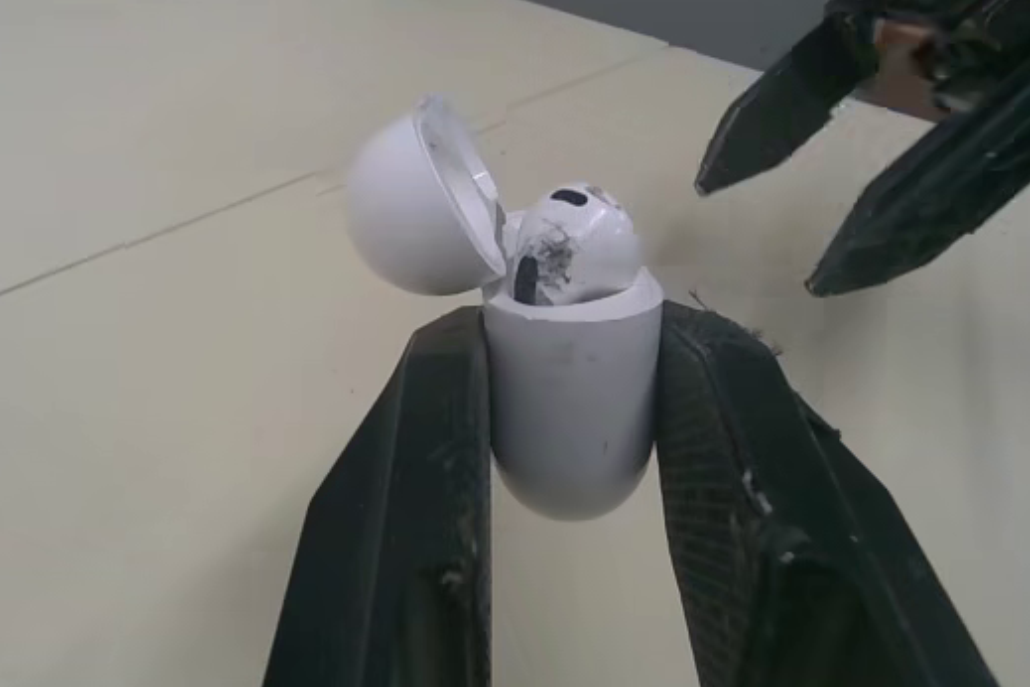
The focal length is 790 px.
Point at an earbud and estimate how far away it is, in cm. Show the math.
Pixel: (578, 255)
Edge pixels: (514, 253), (633, 234)
Apparent size = √((633 − 514)² + (253 − 234)²) = 121 px
Actual size ≈ 1.3 cm
Distance from the camera = focal length × actual size / apparent size = 790 × 1.3 / 121 = 8.5 cm
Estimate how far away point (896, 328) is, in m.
0.31
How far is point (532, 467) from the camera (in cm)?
8.6
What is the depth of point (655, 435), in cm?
8.9
